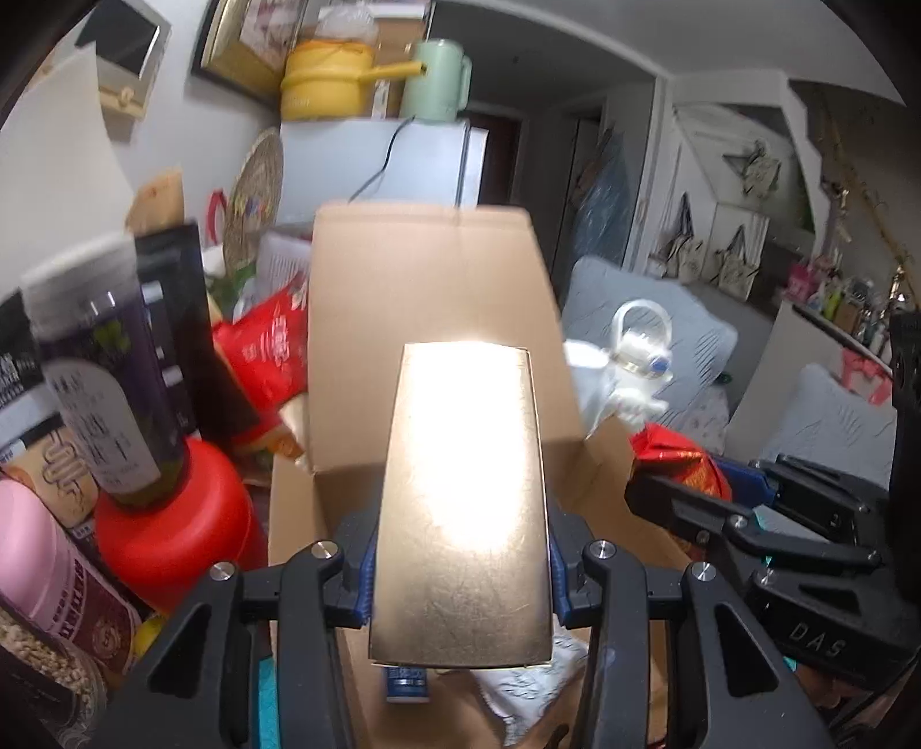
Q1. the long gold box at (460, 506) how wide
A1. approx. 4.4 centimetres

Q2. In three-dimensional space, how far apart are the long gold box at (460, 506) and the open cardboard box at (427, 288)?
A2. approx. 23.9 centimetres

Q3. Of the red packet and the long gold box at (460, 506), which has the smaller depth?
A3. the long gold box

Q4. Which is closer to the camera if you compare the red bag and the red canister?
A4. the red canister

